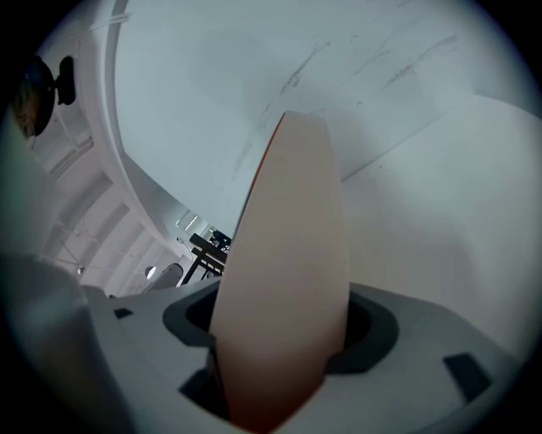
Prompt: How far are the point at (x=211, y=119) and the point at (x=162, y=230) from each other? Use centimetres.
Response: That's roughly 355.8 cm.

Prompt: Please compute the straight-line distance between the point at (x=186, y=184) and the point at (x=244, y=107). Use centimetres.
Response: About 58.2 cm apart.

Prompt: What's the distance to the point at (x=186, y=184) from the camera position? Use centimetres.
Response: Depth: 66.0 cm.

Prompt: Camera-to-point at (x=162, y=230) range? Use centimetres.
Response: 262.9 cm from the camera.

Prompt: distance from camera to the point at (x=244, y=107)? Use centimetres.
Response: 28.8 cm, roughly.

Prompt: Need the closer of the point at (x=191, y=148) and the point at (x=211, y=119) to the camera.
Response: That would be the point at (x=211, y=119).

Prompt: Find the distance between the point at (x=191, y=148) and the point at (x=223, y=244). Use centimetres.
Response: Looks like 605.7 cm.

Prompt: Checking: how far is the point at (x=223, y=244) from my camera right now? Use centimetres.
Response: 588.8 cm or so.

